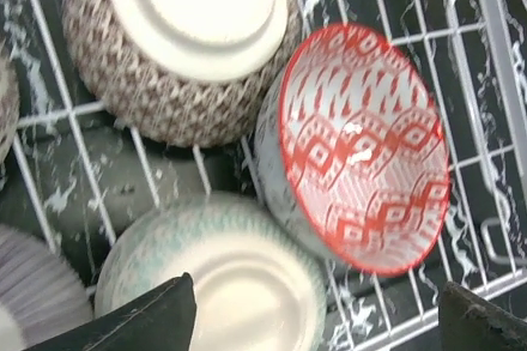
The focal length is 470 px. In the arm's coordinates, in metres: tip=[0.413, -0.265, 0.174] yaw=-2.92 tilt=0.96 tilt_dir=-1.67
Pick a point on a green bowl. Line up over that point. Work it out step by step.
Green bowl: pixel (222, 302)
Going straight down, the gripper lands at: (268, 281)
Error right in the image ≈ -0.019 m
Error up in the image ≈ -0.008 m
Image right, in the arm's axes = (cos(yaw), sin(yaw)) = (cos(-2.92), sin(-2.92)) = (-0.976, -0.220)
Image up, in the arm's axes = (-sin(yaw), cos(yaw)) = (0.220, -0.976)
Move = error right × image right + error up × image up = -0.019 × (-0.976, -0.220) + (-0.008) × (0.220, -0.976) = (0.017, 0.012) m
New position = tip + move = (0.413, -0.265) + (0.017, 0.012) = (0.430, -0.253) m
Distance to move = √(0.017² + 0.012²) = 0.021 m
Already lined up (within 0.02 m)? 0.021 ≥ 0.02, so no
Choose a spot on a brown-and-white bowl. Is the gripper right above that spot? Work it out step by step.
Brown-and-white bowl: pixel (179, 38)
Going straight down, the gripper lands at: (268, 281)
Error right in the image ≈ -0.036 m
Error up in the image ≈ 0.095 m
Image right, in the arm's axes = (cos(yaw), sin(yaw)) = (cos(-2.92), sin(-2.92)) = (-0.976, -0.220)
Image up, in the arm's axes = (-sin(yaw), cos(yaw)) = (0.220, -0.976)
Move = error right × image right + error up × image up = -0.036 × (-0.976, -0.220) + 0.095 × (0.220, -0.976) = (0.056, -0.085) m
New position = tip + move = (0.413, -0.265) + (0.056, -0.085) = (0.469, -0.350) m
Distance to move = √(0.056² + (-0.085)²) = 0.102 m
Lined up (within 0.02 m)? 0.102 ≥ 0.02, so no
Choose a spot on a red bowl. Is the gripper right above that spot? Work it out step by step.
Red bowl: pixel (358, 147)
Going straight down, the gripper lands at: (268, 281)
Error right in the image ≈ 0.071 m
Error up in the image ≈ 0.070 m
Image right, in the arm's axes = (cos(yaw), sin(yaw)) = (cos(-2.92), sin(-2.92)) = (-0.976, -0.220)
Image up, in the arm's axes = (-sin(yaw), cos(yaw)) = (0.220, -0.976)
Move = error right × image right + error up × image up = 0.071 × (-0.976, -0.220) + 0.070 × (0.220, -0.976) = (-0.054, -0.084) m
New position = tip + move = (0.413, -0.265) + (-0.054, -0.084) = (0.359, -0.349) m
Distance to move = √((-0.054)² + (-0.084)²) = 0.100 m
Lined up (within 0.02 m)? 0.100 ≥ 0.02, so no
